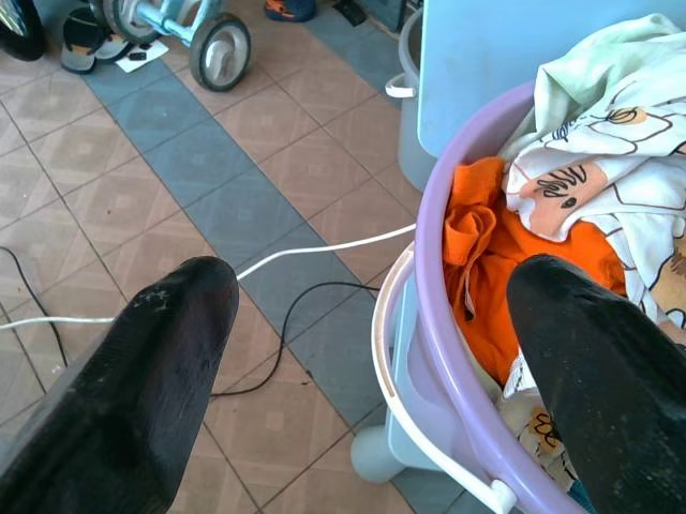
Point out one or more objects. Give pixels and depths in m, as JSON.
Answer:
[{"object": "orange garment", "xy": [482, 269], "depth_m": 0.275}]

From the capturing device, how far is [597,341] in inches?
2.69

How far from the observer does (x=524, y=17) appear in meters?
0.323

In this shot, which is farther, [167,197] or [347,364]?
[167,197]

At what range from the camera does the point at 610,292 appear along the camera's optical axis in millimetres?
78

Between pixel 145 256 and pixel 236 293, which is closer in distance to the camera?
pixel 236 293

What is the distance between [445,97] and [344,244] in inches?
22.32

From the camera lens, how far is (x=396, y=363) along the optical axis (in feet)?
0.982

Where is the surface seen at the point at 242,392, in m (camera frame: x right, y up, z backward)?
(-0.195, -0.254, -0.801)

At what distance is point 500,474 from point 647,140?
180mm

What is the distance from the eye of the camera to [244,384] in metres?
0.807

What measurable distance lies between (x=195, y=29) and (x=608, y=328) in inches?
46.41

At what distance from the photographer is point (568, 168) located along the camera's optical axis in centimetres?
23.4

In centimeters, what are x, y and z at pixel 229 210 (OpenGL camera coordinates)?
(-26.0, 9.8, -95.5)

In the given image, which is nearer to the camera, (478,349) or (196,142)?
(478,349)

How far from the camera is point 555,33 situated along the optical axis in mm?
328

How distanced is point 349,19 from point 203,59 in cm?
45.0

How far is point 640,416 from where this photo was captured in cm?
6.0
